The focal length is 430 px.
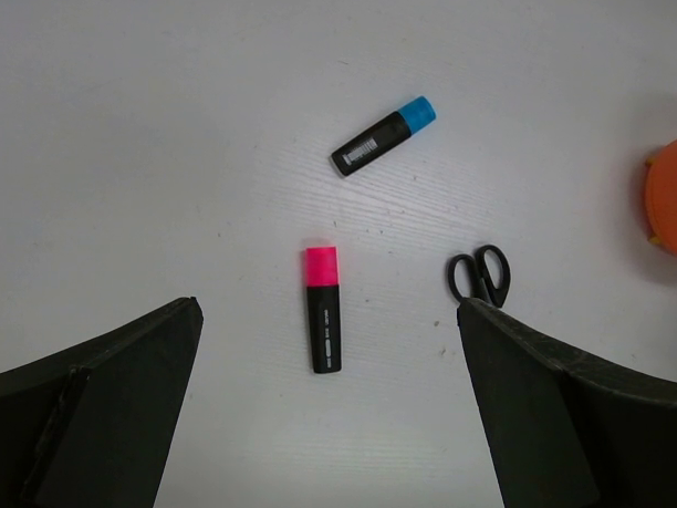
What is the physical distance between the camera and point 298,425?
0.355 metres

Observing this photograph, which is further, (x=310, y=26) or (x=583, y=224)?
(x=583, y=224)

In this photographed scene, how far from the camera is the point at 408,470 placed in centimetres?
37.7

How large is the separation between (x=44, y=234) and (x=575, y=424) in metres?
0.356

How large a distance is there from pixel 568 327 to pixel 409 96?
0.917 ft

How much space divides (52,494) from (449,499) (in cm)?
38.9

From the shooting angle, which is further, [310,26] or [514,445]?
[310,26]

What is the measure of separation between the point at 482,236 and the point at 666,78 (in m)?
0.321

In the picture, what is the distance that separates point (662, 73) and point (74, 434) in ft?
2.120

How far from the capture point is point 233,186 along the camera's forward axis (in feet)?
1.169

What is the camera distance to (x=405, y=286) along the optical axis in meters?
0.390

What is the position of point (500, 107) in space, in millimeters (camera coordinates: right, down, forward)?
(163, -147, 433)

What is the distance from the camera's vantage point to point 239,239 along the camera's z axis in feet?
1.162

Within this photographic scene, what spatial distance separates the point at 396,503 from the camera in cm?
37.2

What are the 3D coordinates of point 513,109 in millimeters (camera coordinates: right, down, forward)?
(179, -148, 437)

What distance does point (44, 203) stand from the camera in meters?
0.319

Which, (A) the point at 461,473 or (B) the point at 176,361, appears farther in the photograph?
(A) the point at 461,473

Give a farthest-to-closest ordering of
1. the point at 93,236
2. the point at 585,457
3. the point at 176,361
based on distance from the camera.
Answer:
the point at 93,236 → the point at 176,361 → the point at 585,457

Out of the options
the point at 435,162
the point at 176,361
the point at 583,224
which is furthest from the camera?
the point at 583,224

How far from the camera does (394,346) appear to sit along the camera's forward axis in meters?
0.383

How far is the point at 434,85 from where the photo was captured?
41.4 cm

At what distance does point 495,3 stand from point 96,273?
1.482ft

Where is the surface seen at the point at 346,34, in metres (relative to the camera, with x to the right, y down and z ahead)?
(0.008, -0.199, 0.394)
